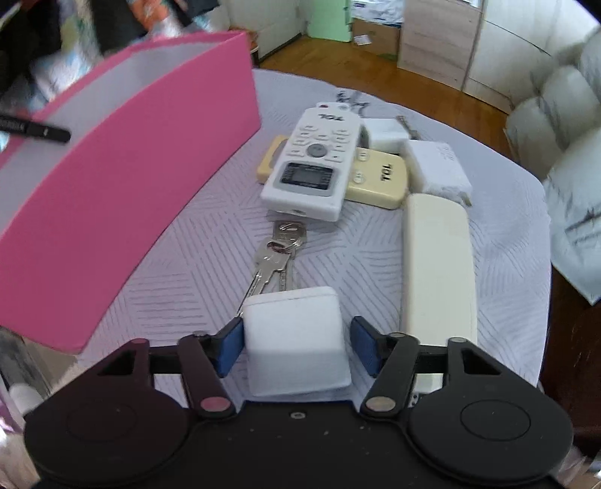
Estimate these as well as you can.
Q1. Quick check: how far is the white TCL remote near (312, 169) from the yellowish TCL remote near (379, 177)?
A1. About 0.057 meters.

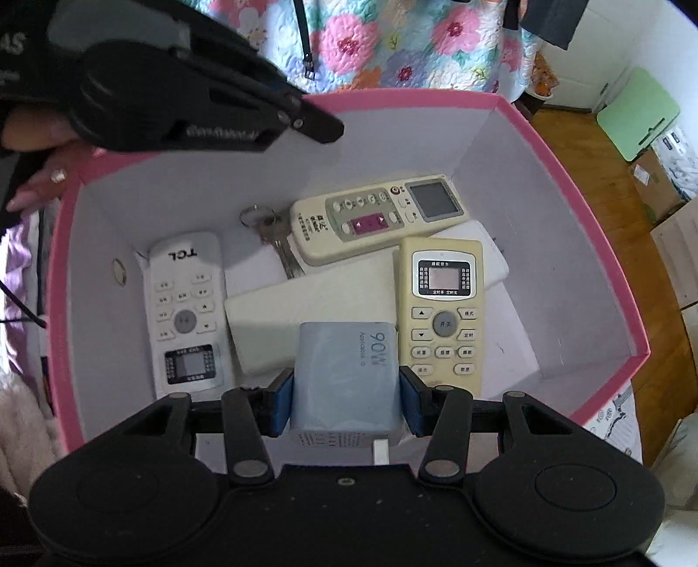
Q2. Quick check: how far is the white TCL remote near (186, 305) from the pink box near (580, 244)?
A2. About 0.268 meters.

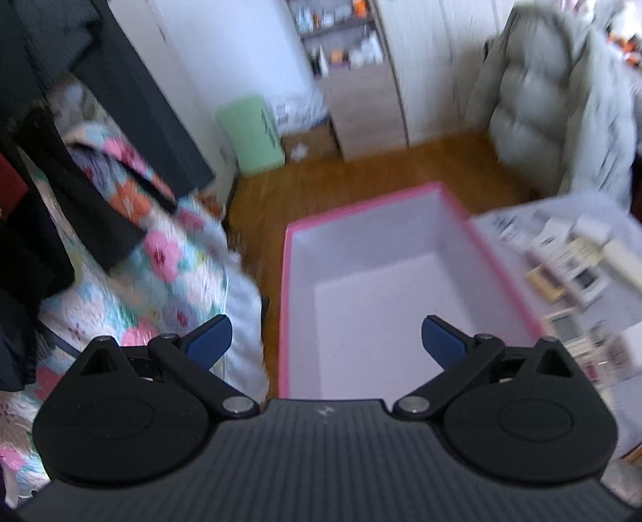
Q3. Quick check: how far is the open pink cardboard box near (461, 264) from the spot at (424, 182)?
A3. About 1.366 meters.

